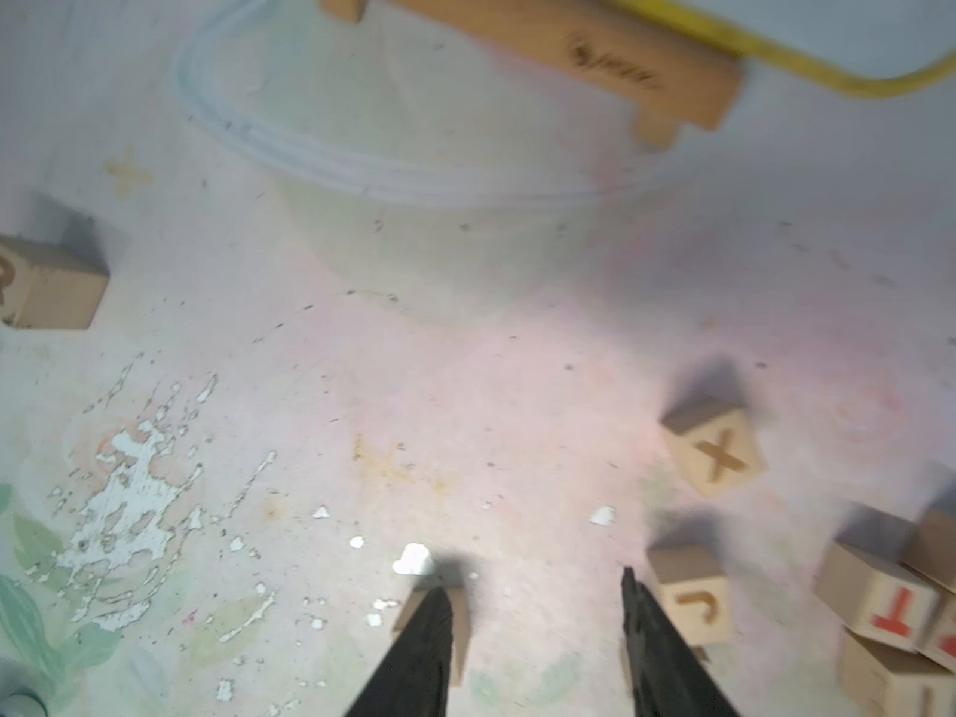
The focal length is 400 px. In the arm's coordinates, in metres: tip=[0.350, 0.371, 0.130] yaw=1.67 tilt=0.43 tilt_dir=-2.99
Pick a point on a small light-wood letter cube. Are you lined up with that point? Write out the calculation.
Small light-wood letter cube: pixel (953, 551)
Where the gripper would land: (533, 467)
Gap right in the image ≈ 0.195 m
Gap up in the image ≈ -0.029 m
Image right, in the arm's axes = (cos(yaw), sin(yaw)) = (cos(1.67), sin(1.67)) = (-0.099, 0.995)
Image up, in the arm's axes = (-sin(yaw), cos(yaw)) = (-0.995, -0.099)
Move = gap right * image right + gap up * image up = 0.195 * (-0.099, 0.995) + (-0.029) * (-0.995, -0.099) = (0.010, 0.197) m
Goal = tip + move = (0.350, 0.371) + (0.010, 0.197) = (0.360, 0.568) m
Length of the move = sqrt(0.010^2 + 0.197^2) = 0.197 m
Lined up (within 0.02 m)? 0.197 >= 0.02, so no
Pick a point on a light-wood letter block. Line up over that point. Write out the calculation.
Light-wood letter block: pixel (691, 591)
Where the gripper would land: (533, 467)
Gap right in the image ≈ 0.071 m
Gap up in the image ≈ -0.044 m
Image right, in the arm's axes = (cos(yaw), sin(yaw)) = (cos(1.67), sin(1.67)) = (-0.099, 0.995)
Image up, in the arm's axes = (-sin(yaw), cos(yaw)) = (-0.995, -0.099)
Move = gap right * image right + gap up * image up = 0.071 * (-0.099, 0.995) + (-0.044) * (-0.995, -0.099) = (0.037, 0.075) m
Goal = tip + move = (0.350, 0.371) + (0.037, 0.075) = (0.387, 0.446) m
Length of the move = sqrt(0.037^2 + 0.075^2) = 0.084 m
Lined up to begin with (within 0.02 m)? 0.084 >= 0.02, so no
